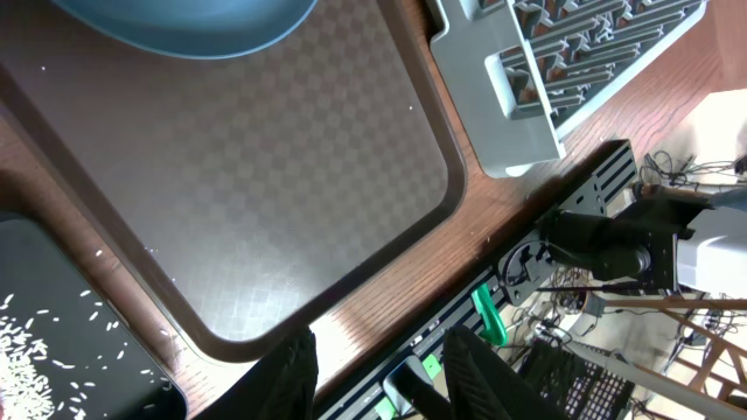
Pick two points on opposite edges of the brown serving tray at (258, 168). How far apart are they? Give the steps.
Actual size ≈ 34.0 cm
Edges: (58, 180), (465, 180)
Size in the image = 465 - 58 = 407 px
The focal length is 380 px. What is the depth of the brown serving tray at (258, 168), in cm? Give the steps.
Distance = focal length · actual size / size in the image = 380 · 34.0 / 407 = 31.7 cm
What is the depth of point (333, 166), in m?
0.340
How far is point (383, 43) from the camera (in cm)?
35.3
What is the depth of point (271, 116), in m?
0.310
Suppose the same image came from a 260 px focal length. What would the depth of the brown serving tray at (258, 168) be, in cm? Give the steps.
Distance = focal length · actual size / size in the image = 260 · 34.0 / 407 = 21.7 cm
